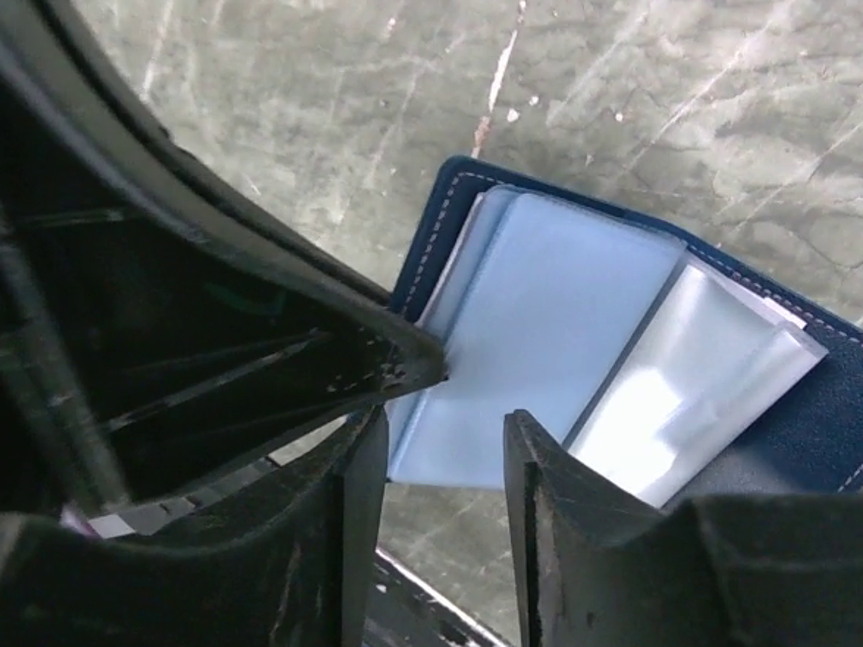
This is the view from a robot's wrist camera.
What is the distance between the camera and the card holder seen at x=853, y=411 (mm)? Return JSON.
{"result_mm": 151}
What's the sideways correction so the jaws line up with the card holder seen at x=853, y=411 (mm)? Return JSON. Count right as positive.
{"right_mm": 105}
